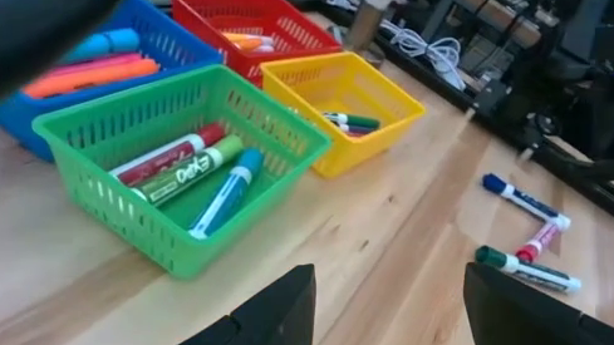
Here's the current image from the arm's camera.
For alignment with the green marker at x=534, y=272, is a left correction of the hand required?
Nope.
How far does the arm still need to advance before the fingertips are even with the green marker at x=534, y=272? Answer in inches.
It's 9.9 inches.
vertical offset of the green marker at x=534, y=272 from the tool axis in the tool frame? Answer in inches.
The gripper should go 5.2 inches down.
